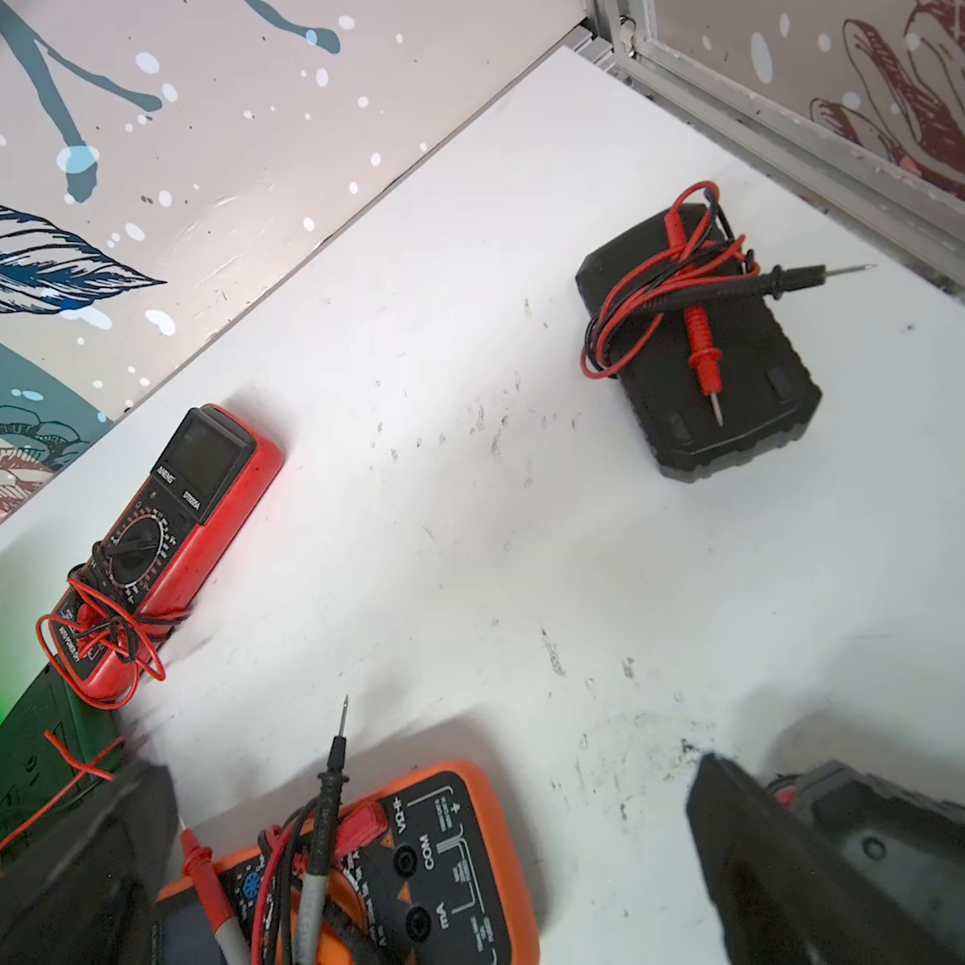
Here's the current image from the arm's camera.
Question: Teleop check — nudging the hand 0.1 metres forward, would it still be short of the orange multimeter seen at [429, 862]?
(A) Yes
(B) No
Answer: (B) No

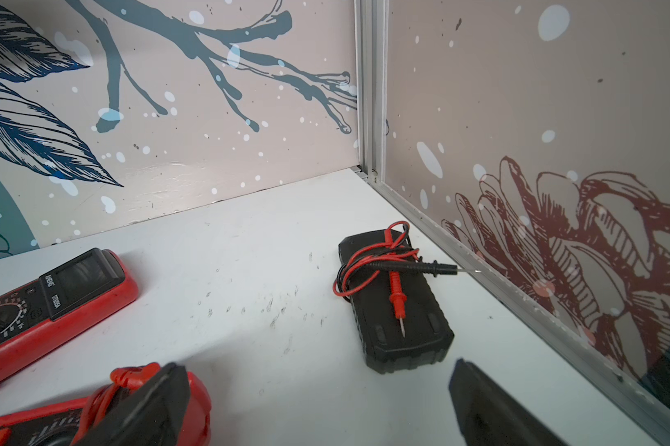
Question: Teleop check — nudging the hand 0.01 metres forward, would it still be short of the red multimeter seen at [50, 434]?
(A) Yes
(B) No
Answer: (A) Yes

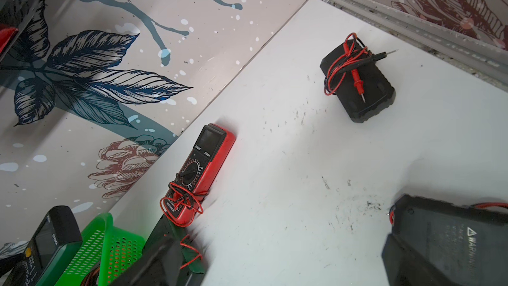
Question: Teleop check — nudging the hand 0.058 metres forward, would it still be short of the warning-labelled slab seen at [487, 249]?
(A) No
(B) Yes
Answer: (A) No

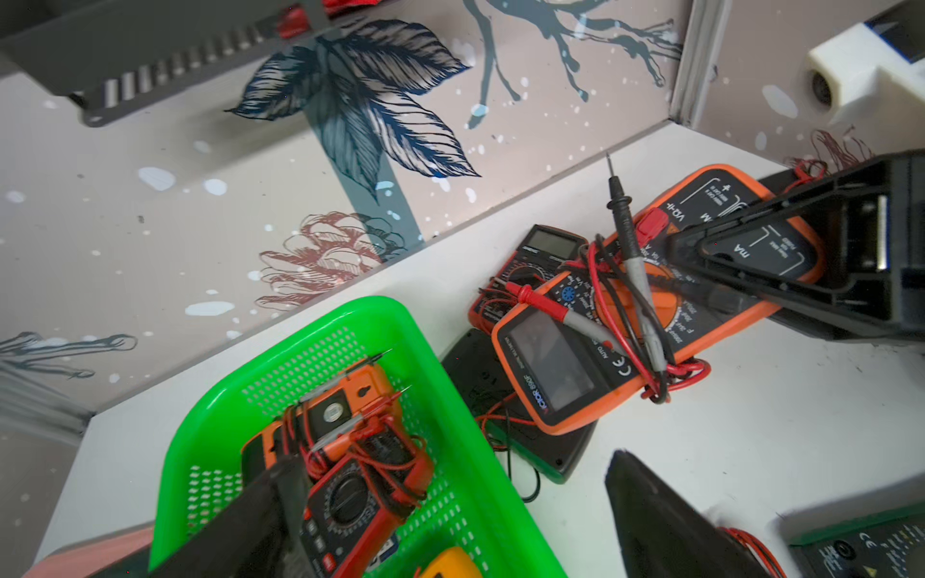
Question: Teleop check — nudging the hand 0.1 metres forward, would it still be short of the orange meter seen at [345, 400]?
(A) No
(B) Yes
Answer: (B) Yes

